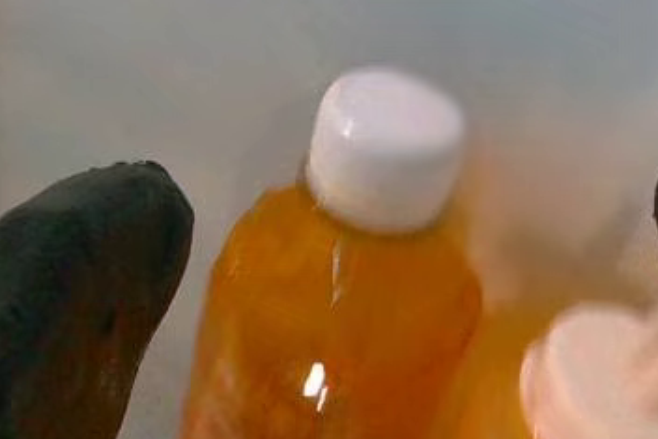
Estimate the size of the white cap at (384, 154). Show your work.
Real size ≈ 3.1 cm
Edges: (370, 230), (401, 73)
Size in the image = √((401 - 370)² + (230 - 73)²) = 160 px
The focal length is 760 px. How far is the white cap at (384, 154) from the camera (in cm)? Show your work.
Distance = focal length × real size / size in the image = 760 × 3.1 / 160 = 14.7 cm
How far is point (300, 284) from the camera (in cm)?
15.5
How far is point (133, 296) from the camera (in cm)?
8.3
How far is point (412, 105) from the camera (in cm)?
14.5
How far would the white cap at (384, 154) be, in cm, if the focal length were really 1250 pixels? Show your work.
Distance = focal length × real size / size in the image = 1250 × 3.1 / 160 = 24.2 cm
